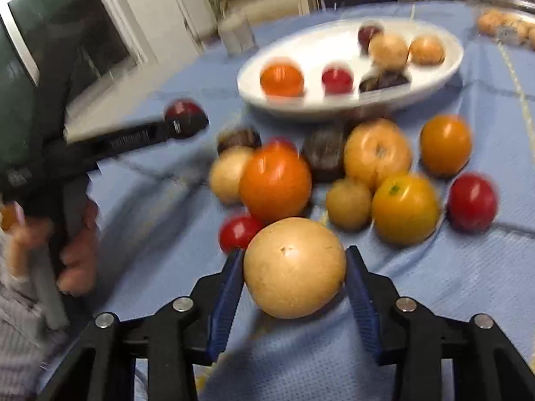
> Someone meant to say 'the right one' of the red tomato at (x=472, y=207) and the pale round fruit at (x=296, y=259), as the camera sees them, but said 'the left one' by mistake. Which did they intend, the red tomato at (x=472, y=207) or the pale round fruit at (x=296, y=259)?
The red tomato.
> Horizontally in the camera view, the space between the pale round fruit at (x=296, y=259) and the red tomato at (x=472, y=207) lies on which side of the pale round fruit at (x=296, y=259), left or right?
Right.
